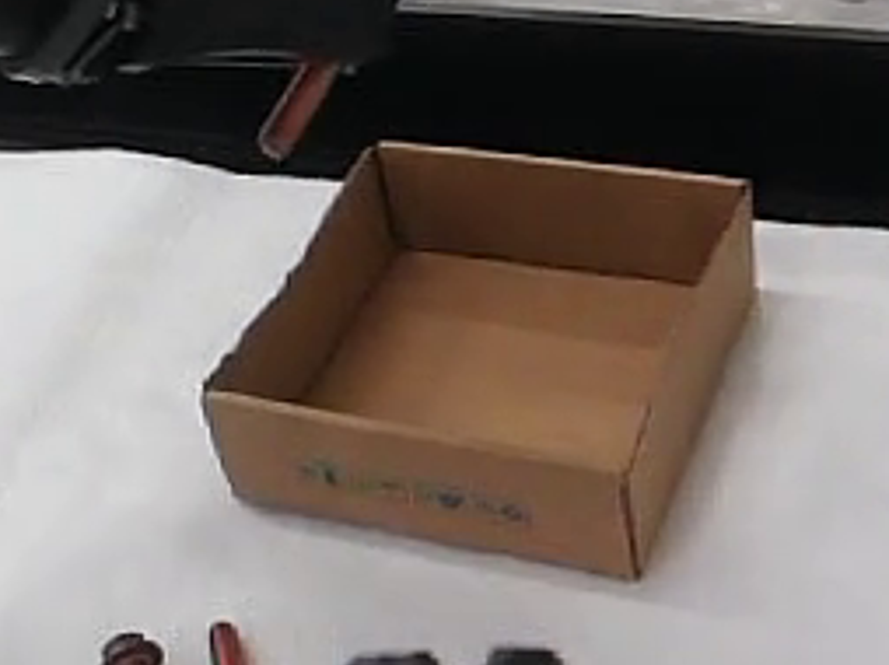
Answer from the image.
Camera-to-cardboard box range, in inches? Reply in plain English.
In this image, the depth of the cardboard box is roughly 24.4 inches.
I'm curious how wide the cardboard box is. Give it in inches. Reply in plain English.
For the cardboard box, the width is 6.3 inches.
